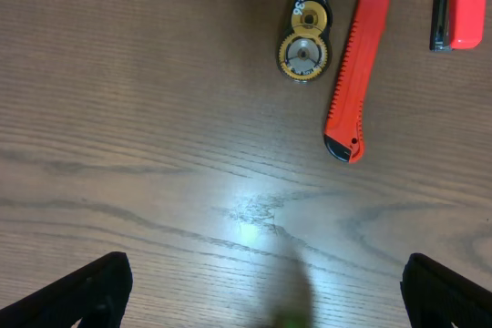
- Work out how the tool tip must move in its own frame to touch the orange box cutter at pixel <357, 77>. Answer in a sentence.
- Head 3.1 inches right, 1.1 inches up and 7.3 inches forward.
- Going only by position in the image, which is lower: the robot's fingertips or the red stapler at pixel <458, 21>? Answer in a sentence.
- In the image, the robot's fingertips appear lower than the red stapler at pixel <458, 21>.
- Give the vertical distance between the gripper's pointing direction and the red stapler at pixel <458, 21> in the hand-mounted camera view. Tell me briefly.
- 2.8 inches up in the wrist view.
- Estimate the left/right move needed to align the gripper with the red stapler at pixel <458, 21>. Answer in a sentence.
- It's 5.5 inches right.
